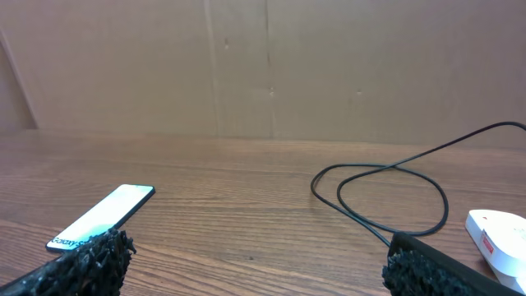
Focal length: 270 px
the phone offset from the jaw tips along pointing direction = 0.26 m.
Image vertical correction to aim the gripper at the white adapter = Down.
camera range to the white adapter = 0.25 m.
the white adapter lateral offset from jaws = Right by 0.23 m.
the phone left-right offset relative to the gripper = Left by 0.24 m.
